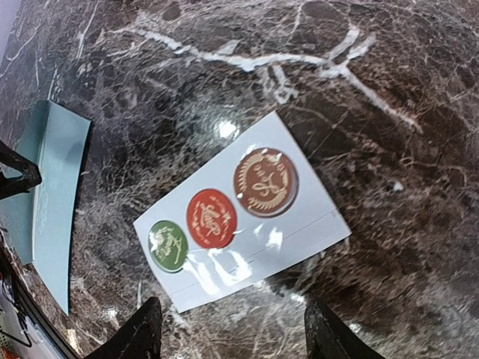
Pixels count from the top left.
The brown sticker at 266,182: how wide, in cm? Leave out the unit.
3.2
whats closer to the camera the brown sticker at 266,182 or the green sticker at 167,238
brown sticker
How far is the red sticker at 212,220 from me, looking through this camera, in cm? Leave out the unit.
13.3
